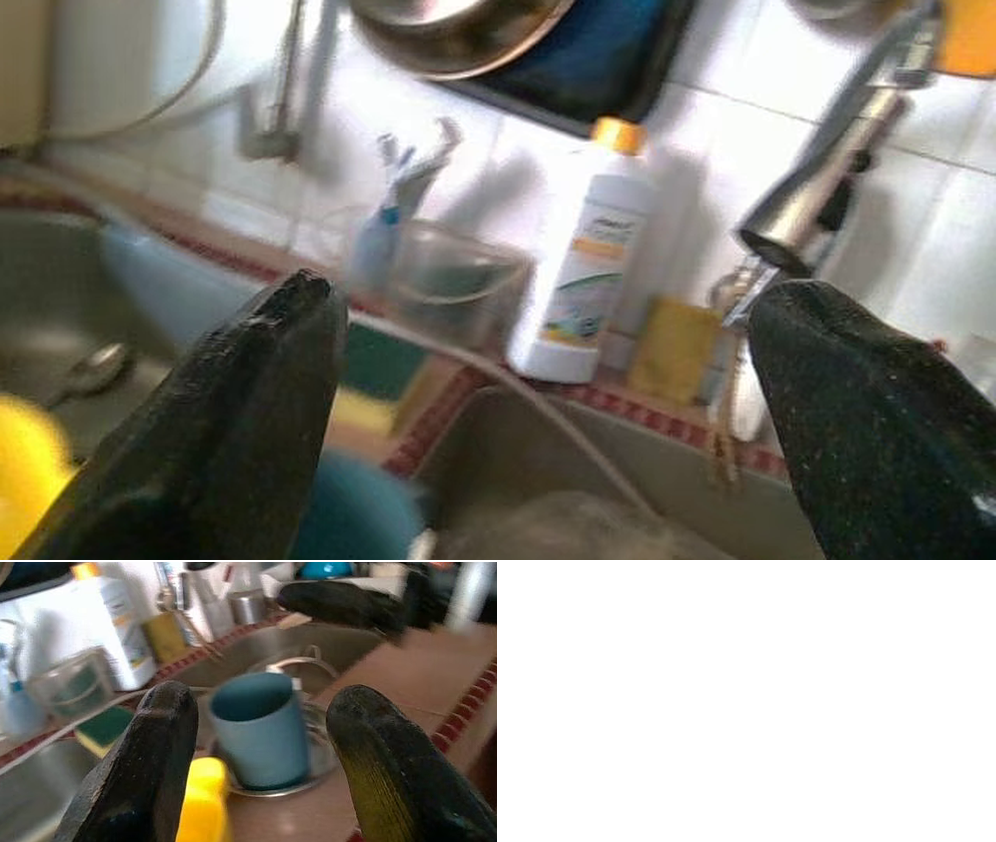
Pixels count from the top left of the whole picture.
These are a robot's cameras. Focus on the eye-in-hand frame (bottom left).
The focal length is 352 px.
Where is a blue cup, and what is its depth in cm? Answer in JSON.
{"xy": [258, 728], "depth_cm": 27.5}
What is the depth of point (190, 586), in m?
0.703
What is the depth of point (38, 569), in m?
0.549
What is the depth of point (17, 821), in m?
0.552
